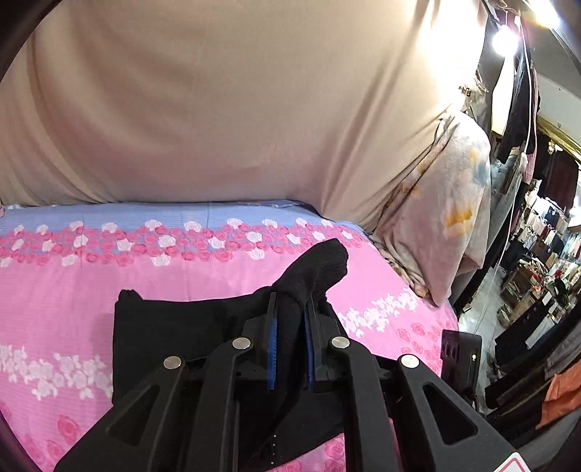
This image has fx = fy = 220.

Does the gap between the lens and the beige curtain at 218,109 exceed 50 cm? No
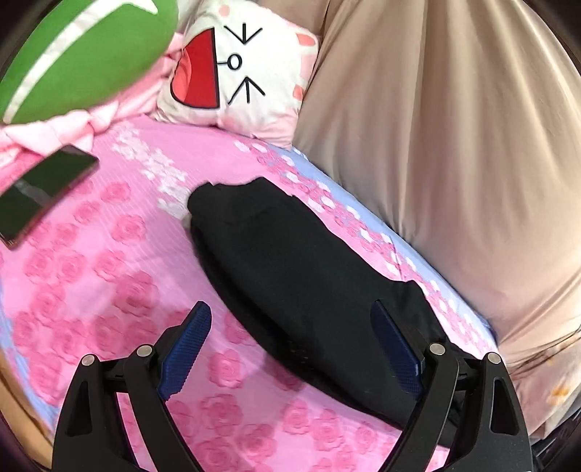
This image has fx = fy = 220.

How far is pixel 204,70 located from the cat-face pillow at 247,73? 8.9 cm
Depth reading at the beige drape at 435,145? 38.9 cm
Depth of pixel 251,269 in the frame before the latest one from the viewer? 43.3 cm
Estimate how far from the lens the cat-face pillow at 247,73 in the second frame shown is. 35.2 cm
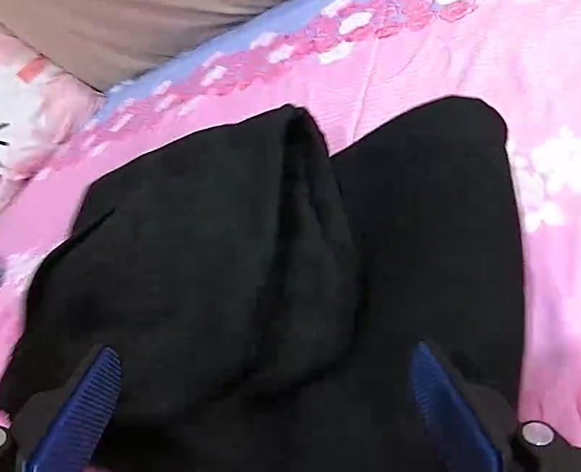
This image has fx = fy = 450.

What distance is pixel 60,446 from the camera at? 7.3 cm
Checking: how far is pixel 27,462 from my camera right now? 6.3 cm
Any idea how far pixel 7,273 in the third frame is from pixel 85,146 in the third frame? 25.3 cm
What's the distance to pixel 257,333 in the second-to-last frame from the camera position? 18.2 cm
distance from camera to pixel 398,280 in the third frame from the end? 58.1 cm
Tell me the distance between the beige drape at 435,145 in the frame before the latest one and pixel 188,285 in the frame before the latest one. 52.8 cm
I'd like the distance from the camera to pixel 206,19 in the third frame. 61.8 cm
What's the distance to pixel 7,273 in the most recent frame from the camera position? 52.1 cm
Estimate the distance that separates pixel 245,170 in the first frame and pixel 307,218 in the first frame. 26.1 cm
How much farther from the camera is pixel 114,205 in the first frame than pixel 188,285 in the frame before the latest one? 23.9 cm
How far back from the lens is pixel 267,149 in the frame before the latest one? 48.7 cm
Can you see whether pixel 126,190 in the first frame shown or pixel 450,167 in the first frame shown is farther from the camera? Pixel 450,167 in the first frame shown
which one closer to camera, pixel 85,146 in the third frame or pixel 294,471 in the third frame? Pixel 294,471 in the third frame
